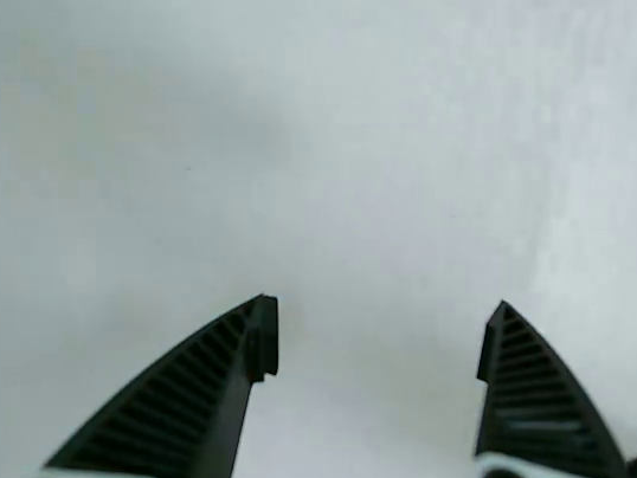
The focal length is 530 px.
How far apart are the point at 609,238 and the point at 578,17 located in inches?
2.98

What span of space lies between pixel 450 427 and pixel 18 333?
7.45 inches

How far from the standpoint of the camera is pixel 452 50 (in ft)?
0.589

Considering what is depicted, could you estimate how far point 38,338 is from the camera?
0.758 ft

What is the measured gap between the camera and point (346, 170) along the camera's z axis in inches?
7.68

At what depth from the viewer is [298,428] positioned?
0.231 metres

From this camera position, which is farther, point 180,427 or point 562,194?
point 562,194

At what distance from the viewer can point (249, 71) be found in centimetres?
18.9

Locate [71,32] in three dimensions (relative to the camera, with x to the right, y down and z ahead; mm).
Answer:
(-90, -75, 192)

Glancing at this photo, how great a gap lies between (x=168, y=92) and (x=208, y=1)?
1.37 inches

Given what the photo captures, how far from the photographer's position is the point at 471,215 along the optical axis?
0.195m

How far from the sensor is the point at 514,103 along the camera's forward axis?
182mm

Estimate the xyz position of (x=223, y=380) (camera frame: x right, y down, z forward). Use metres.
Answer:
(-0.018, 0.027, 0.103)

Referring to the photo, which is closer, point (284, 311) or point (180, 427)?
point (180, 427)

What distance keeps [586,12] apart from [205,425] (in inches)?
6.60

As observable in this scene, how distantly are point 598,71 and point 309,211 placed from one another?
0.350 feet

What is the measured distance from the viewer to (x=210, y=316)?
0.221 metres

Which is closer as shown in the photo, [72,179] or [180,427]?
[180,427]

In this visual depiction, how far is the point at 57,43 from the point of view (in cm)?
19.4

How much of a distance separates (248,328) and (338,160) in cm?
9.3

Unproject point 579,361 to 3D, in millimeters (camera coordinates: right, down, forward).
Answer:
(99, 46, 207)
